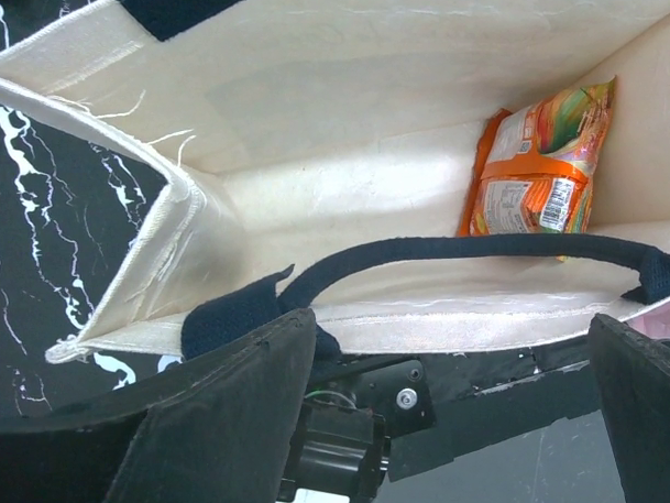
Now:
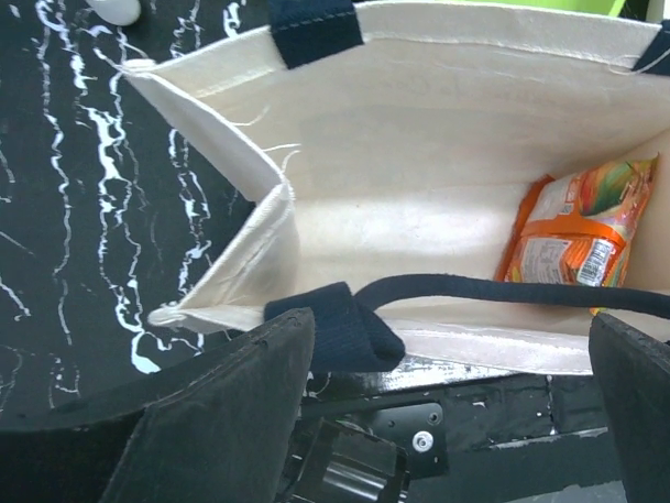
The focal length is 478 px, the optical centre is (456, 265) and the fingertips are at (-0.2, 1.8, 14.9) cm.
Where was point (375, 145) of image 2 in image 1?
[305, 104]
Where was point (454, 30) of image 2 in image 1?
out of view
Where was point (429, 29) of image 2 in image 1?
out of view
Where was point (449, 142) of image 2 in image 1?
[387, 89]
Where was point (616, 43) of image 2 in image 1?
out of view
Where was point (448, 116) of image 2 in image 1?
[376, 62]
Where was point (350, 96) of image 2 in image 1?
[255, 57]
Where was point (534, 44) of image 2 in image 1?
out of view
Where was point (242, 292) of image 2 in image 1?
[167, 298]
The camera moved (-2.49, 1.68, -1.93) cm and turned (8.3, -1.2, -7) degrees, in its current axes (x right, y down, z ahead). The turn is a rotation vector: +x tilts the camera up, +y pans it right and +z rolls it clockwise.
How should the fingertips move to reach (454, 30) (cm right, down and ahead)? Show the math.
Same point in image 1: out of view, so can't triangulate
Depth ≈ 23.0 cm
Right of the camera = (x - centre x) · depth / focal length = (454 - 456) · 23.0 / 478 = -0.1 cm
Down from the camera = (y - centre y) · depth / focal length = (30 - 265) · 23.0 / 478 = -11.3 cm
Offset = (right, down, depth) - fingertips = (-0.1, -11.3, 23.0) - (-0.2, 1.8, 14.9) = (0.1, -13.1, 8.1) cm
Is that point where the fingertips would close? no
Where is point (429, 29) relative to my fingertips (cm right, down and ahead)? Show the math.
Same point in image 1: out of view, so can't triangulate
Depth ≈ 22.6 cm
Right of the camera = (x - centre x) · depth / focal length = (429 - 456) · 22.6 / 478 = -1.3 cm
Down from the camera = (y - centre y) · depth / focal length = (29 - 265) · 22.6 / 478 = -11.2 cm
Offset = (right, down, depth) - fingertips = (-1.3, -11.2, 22.6) - (-0.2, 1.8, 14.9) = (-1.1, -13.0, 7.7) cm
Is that point where the fingertips would close? no
